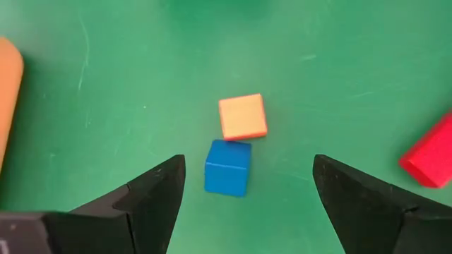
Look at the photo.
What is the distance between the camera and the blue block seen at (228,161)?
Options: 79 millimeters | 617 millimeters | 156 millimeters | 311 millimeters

156 millimeters

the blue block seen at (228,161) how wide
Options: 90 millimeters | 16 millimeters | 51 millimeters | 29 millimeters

29 millimeters

